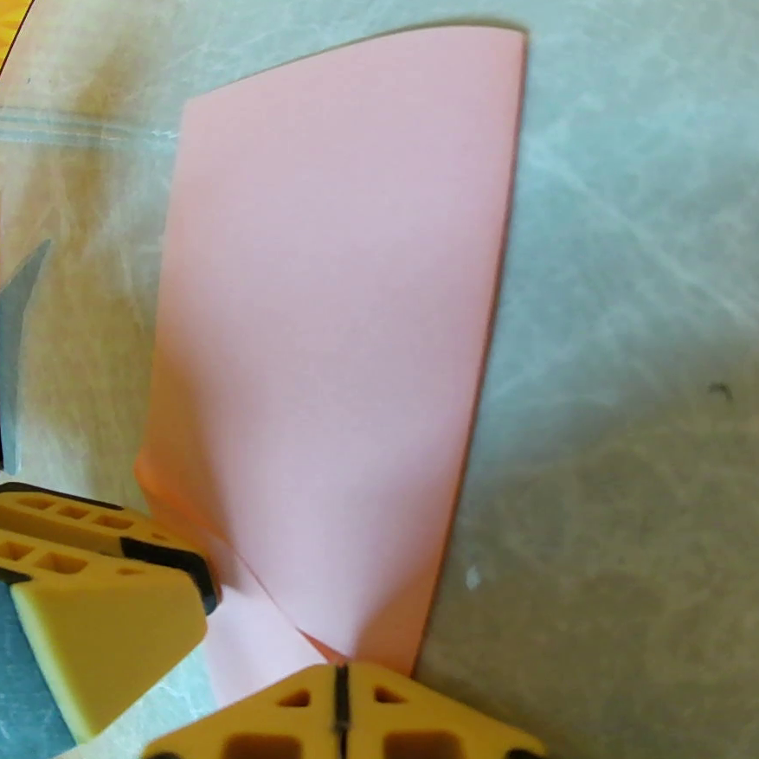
Shift the hand to face the paper seen at (x=331, y=337): how much over and up or down? Measure in meters.

left: 0.003 m and up: 0.047 m

In gripper-forward terms, how far away is the paper seen at (x=331, y=337) from the tips? Measure in meters.

about 0.031 m

